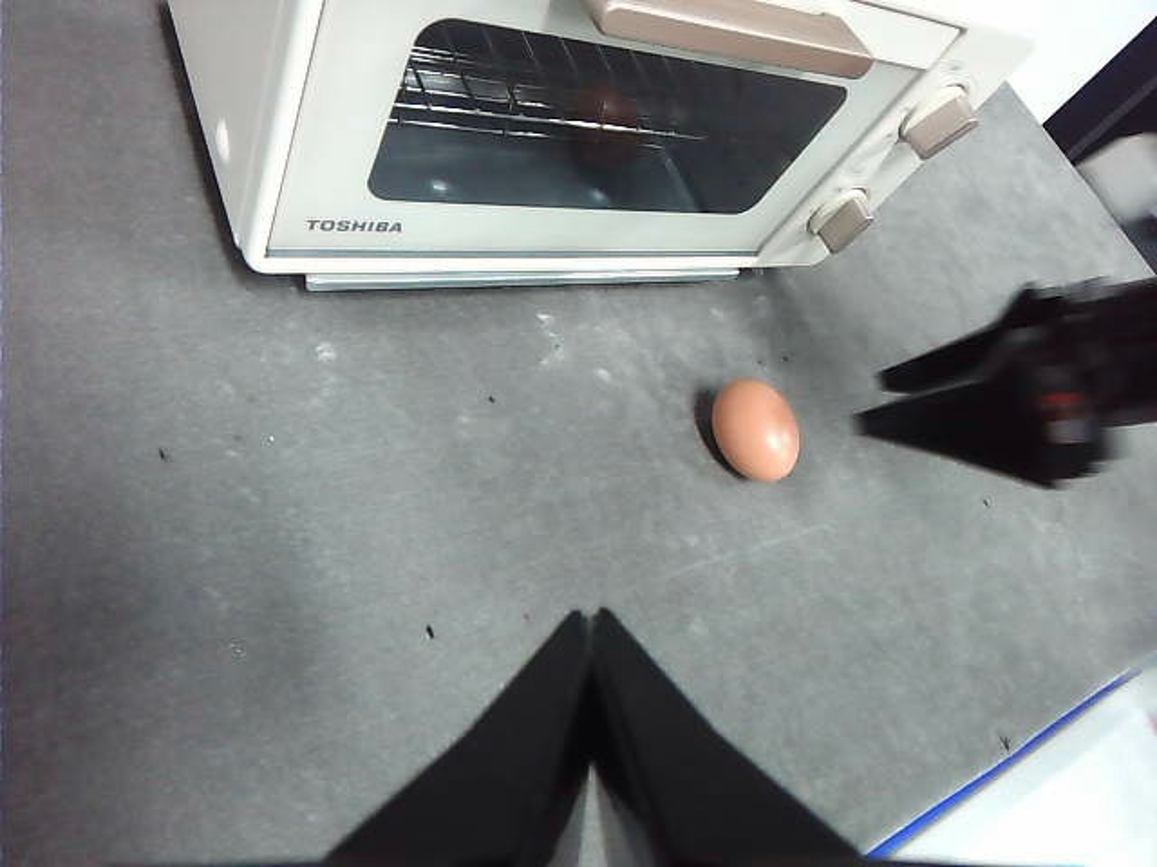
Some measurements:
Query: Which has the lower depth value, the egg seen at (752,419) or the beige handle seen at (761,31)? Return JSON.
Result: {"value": "beige handle"}
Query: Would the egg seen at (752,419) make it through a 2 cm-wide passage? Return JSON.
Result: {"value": false}
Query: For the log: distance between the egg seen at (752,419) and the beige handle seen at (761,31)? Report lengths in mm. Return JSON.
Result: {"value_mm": 204}
